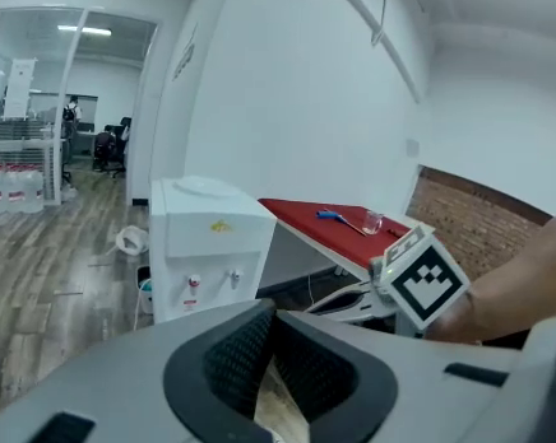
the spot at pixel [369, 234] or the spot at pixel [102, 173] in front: the spot at pixel [369, 234]
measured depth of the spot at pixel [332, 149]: 1.2m
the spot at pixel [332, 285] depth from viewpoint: 1.7m
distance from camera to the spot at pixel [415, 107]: 1.8m
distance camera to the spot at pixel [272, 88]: 0.8m
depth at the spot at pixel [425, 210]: 2.2m
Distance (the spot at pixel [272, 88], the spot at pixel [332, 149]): 0.6m
